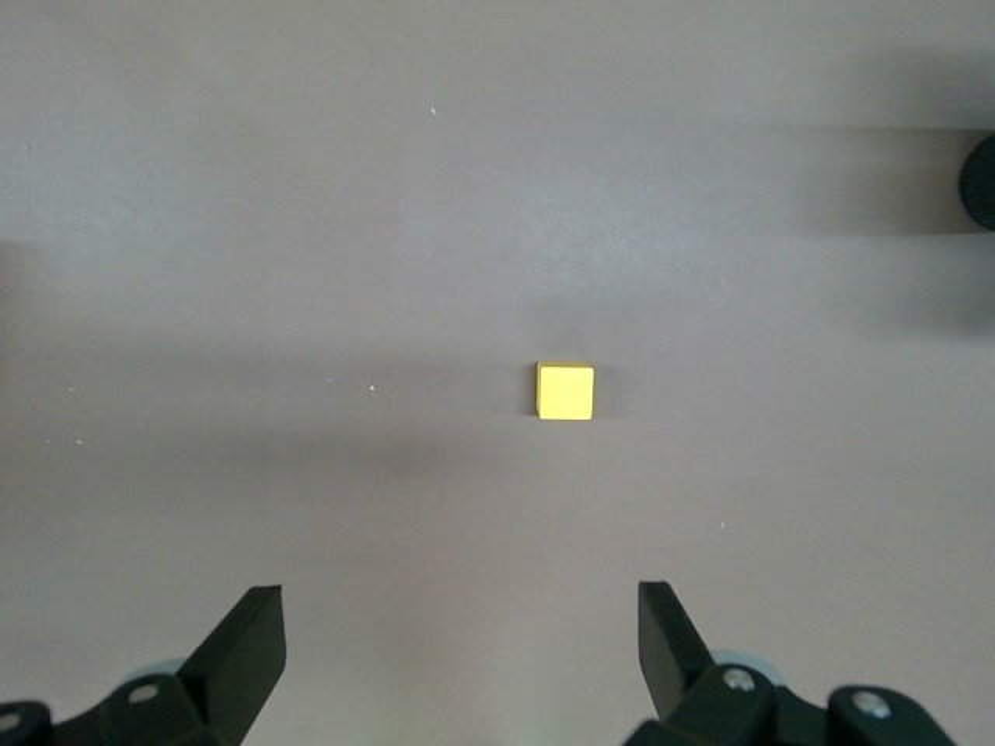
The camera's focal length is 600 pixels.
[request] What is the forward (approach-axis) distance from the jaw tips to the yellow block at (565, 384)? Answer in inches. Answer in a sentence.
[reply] Only counting the approach direction, the yellow block at (565, 384) is forward of the fingertip plane by 15.8 in.
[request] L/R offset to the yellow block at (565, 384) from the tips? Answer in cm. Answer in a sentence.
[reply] The lateral offset of the yellow block at (565, 384) from the gripper fingertips is 7.4 cm to the right.
